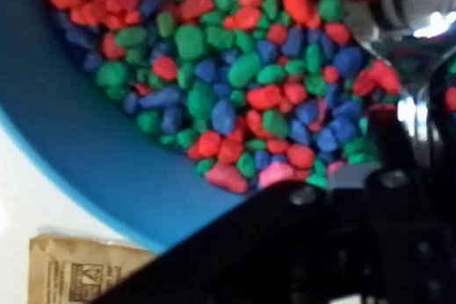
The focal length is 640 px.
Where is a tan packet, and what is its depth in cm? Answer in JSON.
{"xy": [79, 265], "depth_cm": 21.9}
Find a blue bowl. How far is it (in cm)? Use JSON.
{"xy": [133, 182], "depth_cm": 15.5}
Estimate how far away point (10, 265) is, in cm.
22.0
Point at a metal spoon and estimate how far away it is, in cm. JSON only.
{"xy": [411, 25], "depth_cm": 16.6}
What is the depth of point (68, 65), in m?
0.154
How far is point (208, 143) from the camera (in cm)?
16.6
